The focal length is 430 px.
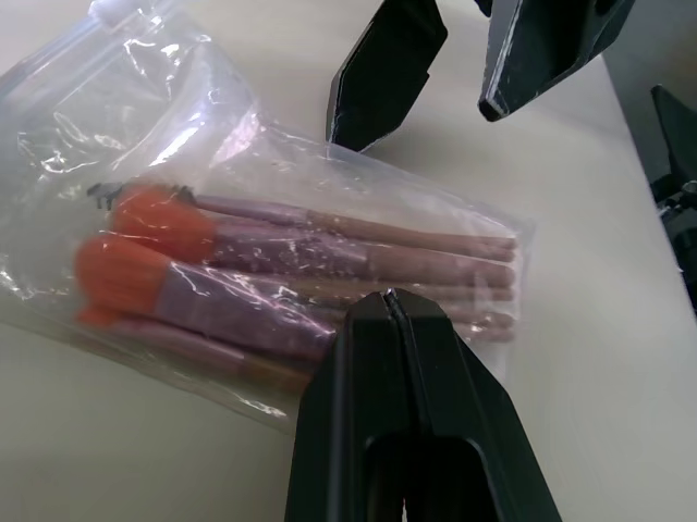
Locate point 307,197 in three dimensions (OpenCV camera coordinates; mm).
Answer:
(-11, -18, 120)

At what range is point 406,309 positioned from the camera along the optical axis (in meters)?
0.09

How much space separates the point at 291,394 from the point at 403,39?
0.12 meters

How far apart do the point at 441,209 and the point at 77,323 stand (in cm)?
9.9

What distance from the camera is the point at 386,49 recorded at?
144mm

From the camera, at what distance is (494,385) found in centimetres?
6.7

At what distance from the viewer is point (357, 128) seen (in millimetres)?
140

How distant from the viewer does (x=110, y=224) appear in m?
0.09

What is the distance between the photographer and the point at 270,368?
0.294ft

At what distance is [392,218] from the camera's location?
122 millimetres

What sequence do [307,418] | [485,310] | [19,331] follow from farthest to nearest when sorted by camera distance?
[485,310]
[19,331]
[307,418]

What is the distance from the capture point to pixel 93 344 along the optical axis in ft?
0.29

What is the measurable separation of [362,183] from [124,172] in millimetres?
64

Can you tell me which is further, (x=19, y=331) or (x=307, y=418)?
(x=19, y=331)

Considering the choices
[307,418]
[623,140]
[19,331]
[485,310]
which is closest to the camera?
[307,418]

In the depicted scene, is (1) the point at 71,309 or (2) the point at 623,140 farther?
(2) the point at 623,140

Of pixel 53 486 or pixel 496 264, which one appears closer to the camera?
pixel 53 486

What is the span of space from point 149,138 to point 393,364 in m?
0.09

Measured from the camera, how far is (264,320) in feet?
0.30

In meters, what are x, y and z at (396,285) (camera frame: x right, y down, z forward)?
(0.012, 0.006, 0.109)

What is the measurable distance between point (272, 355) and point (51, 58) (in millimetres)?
109

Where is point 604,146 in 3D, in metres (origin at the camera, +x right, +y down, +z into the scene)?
(0.123, -0.055, 0.203)

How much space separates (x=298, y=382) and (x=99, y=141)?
80 mm
